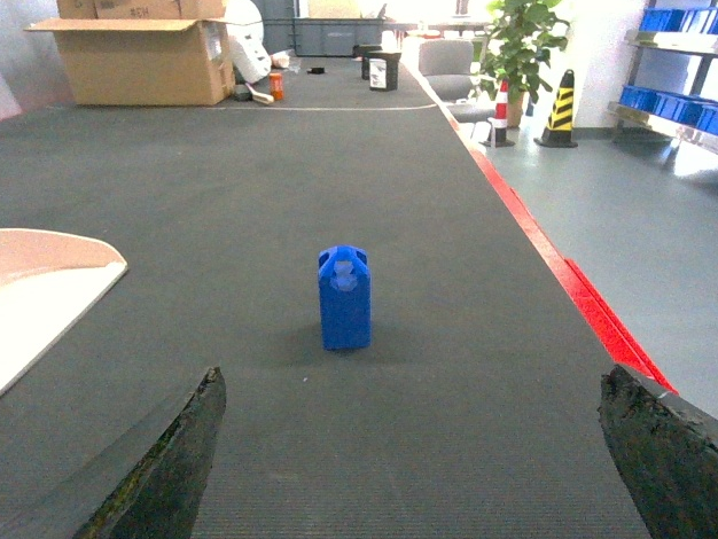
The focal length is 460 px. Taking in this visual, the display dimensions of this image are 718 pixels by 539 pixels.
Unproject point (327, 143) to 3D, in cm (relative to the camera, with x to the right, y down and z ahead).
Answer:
(-7.4, -29.6, 108.2)

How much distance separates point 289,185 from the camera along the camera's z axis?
0.848 metres

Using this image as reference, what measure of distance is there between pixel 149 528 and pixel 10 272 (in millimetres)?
604

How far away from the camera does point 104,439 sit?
1.133ft

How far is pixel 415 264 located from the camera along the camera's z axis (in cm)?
58.2

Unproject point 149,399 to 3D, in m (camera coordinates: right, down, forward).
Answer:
(-0.175, 0.109, 0.381)

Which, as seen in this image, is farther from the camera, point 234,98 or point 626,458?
point 234,98

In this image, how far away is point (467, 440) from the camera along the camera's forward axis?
1.112ft

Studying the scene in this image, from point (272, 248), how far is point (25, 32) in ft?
4.896

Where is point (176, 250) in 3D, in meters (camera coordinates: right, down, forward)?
(-0.248, -0.026, 0.623)

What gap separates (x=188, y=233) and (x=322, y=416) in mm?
414

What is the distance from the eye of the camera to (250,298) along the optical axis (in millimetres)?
514

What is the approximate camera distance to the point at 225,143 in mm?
1102

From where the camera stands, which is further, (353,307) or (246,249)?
(246,249)

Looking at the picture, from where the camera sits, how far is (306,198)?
2.590 feet

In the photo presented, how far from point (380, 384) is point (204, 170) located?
70.1 centimetres

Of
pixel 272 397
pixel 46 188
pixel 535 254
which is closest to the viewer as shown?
pixel 272 397

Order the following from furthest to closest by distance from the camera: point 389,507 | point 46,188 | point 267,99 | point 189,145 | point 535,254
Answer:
point 267,99 → point 189,145 → point 46,188 → point 535,254 → point 389,507

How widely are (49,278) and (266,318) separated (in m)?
0.283

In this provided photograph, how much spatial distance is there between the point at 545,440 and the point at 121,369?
0.366 metres

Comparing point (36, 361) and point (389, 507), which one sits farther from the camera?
point (36, 361)

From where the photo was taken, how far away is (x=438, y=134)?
1.139m

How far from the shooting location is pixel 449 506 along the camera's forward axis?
0.966 feet
